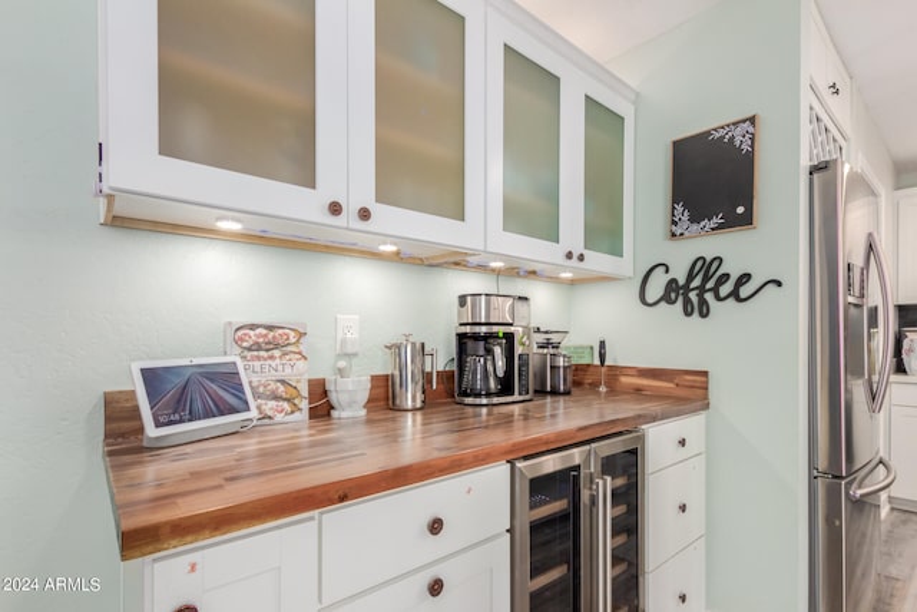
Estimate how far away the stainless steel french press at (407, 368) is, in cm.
158.8
